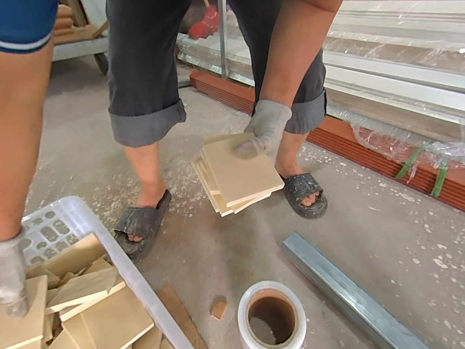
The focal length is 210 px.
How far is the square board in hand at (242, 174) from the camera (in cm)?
28.6
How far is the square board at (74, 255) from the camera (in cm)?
48.0
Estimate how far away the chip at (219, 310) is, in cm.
45.2
